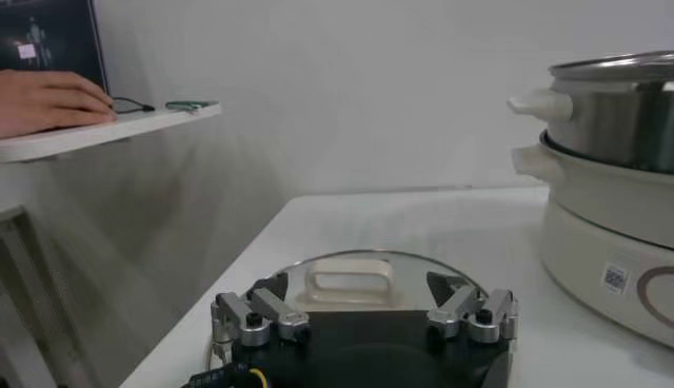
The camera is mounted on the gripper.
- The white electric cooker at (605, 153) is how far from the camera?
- 10.8 inches
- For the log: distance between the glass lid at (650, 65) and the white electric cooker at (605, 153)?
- 2.7 inches
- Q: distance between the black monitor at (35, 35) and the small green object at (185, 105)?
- 14.0 inches
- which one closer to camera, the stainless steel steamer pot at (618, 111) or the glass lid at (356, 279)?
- the stainless steel steamer pot
